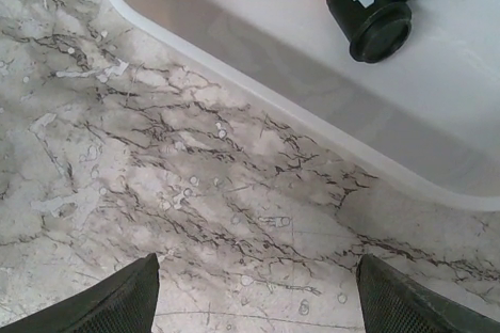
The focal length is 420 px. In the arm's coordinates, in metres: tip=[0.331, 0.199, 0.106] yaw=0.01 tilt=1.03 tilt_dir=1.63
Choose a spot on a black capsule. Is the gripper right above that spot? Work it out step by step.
Black capsule: pixel (373, 18)
Spot straight below the gripper: (269, 272)
Offset right in the image ≈ 0.057 m
Offset up in the image ≈ 0.125 m
Image right, in the arm's axes = (cos(yaw), sin(yaw)) = (cos(0.01), sin(0.01)) = (1.000, 0.010)
Image up, in the arm's axes = (-sin(yaw), cos(yaw)) = (-0.010, 1.000)
Move = offset right · image right + offset up · image up = 0.057 · (1.000, 0.010) + 0.125 · (-0.010, 1.000) = (0.056, 0.126) m
Target = tip + move = (0.331, 0.199) + (0.056, 0.126) = (0.387, 0.325) m
Length of the move = √(0.056² + 0.126²) = 0.138 m
Lined up (within 0.02 m)? 0.138 ≥ 0.02, so no
